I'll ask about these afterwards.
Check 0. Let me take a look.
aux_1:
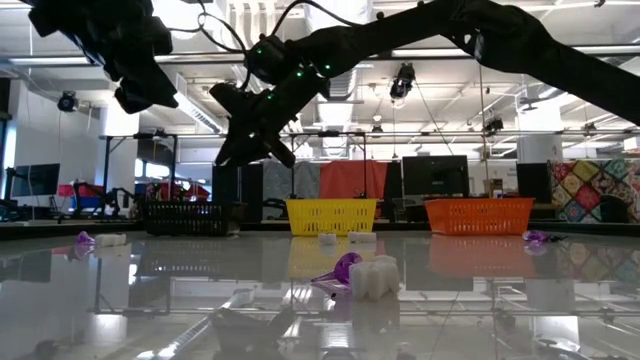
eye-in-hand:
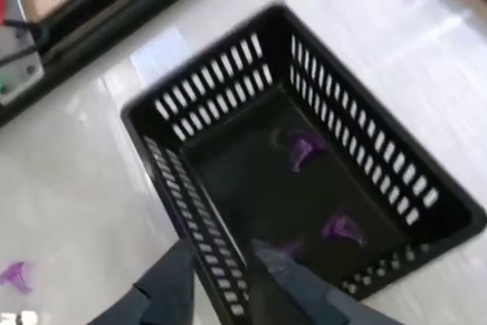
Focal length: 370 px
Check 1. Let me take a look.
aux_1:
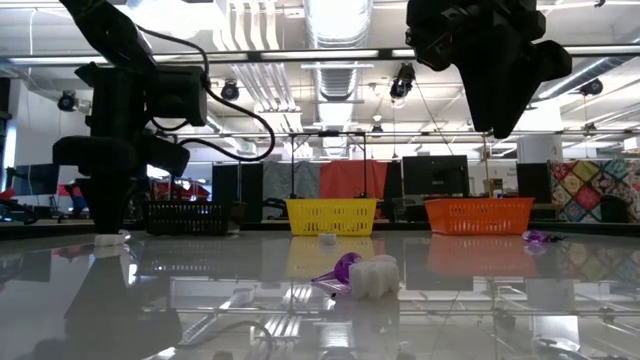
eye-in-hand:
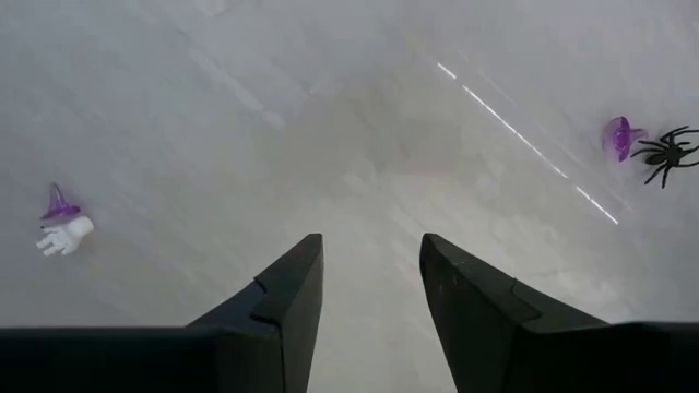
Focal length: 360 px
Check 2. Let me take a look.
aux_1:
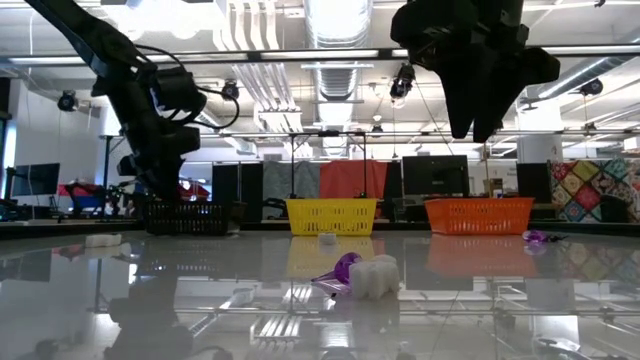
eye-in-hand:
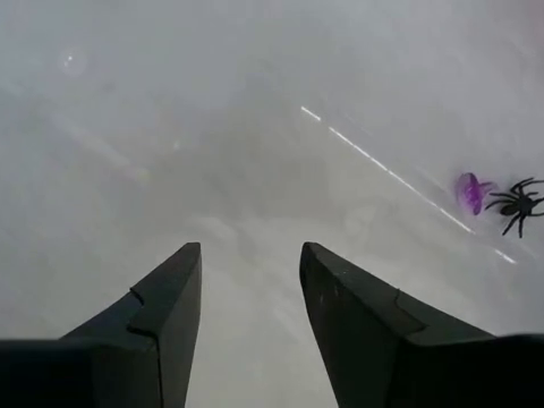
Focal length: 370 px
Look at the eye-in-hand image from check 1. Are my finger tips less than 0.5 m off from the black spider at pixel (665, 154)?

yes

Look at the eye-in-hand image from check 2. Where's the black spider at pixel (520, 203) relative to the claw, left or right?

right

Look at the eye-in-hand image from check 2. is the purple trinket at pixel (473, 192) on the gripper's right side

yes

